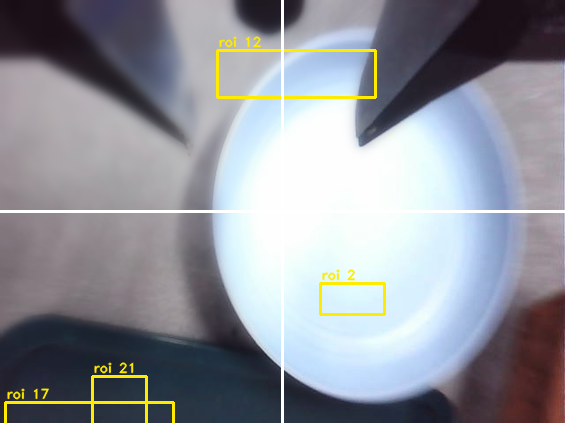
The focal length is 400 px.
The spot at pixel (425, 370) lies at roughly 23.0 cm from the camera.
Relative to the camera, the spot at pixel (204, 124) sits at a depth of 21.0 cm.
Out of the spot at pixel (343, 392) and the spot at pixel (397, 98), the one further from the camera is the spot at pixel (343, 392).
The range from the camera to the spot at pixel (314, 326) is 23.1 cm.
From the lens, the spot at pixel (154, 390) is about 19.6 cm away.
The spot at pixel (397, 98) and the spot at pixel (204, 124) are 13.3 cm apart.
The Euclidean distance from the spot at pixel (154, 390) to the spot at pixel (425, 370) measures 14.9 cm.
